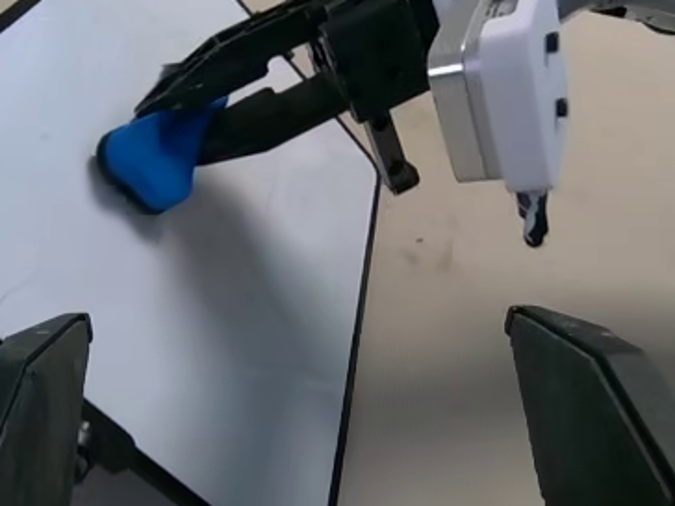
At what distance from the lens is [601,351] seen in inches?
3.81

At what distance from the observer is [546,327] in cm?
11.0

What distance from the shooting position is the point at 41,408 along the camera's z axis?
0.09m

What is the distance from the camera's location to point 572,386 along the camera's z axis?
0.330 ft

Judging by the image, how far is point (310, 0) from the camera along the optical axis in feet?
0.87

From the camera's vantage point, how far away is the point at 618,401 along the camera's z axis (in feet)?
0.29

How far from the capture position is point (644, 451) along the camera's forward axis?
8.3 cm

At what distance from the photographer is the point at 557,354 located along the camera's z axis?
0.10m

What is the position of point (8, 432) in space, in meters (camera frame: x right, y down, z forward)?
(-0.037, 0.021, 0.079)

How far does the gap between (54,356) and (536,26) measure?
0.511ft

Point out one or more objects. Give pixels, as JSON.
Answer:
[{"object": "blue eraser", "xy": [149, 165]}]

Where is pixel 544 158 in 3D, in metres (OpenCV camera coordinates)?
(0.056, -0.025, 0.211)
